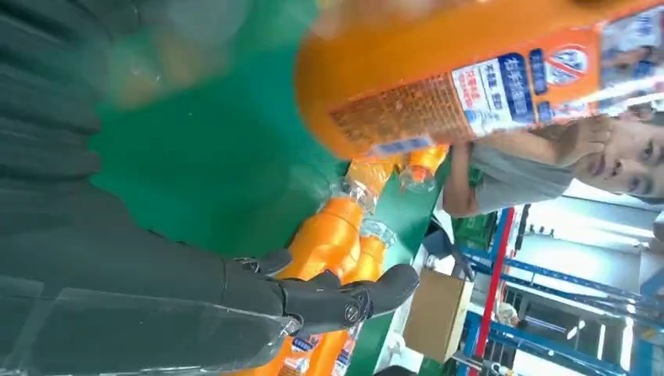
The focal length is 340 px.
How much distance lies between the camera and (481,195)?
101.7cm

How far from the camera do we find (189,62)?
0.852ft

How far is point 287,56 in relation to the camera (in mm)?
348

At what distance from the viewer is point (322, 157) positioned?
45.0cm

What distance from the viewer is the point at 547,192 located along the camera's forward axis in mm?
957

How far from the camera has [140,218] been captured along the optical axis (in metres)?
0.26
